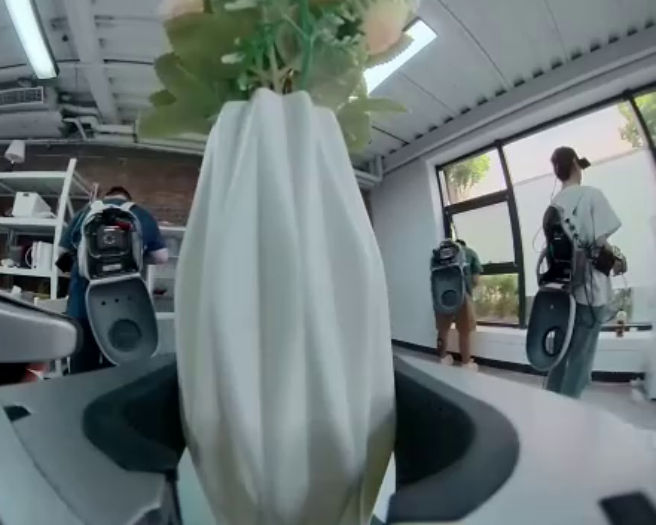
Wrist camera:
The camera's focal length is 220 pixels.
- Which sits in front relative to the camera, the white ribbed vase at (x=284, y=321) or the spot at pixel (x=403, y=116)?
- From the camera's viewpoint, the closer of the white ribbed vase at (x=284, y=321) and the spot at pixel (x=403, y=116) is the white ribbed vase at (x=284, y=321).
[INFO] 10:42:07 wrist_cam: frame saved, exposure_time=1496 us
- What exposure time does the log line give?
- 1496 us
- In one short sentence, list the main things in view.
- I can see a white vase with flowers, gripper jaws, three people wearing backpack-like gear, shelves, windows and ceiling lights.
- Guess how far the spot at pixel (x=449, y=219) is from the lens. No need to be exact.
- The spot at pixel (x=449, y=219) appears at a camera distance of 3.0 m.
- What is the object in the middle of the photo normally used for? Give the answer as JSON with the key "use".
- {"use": "holding flowers"}
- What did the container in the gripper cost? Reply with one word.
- Unknown
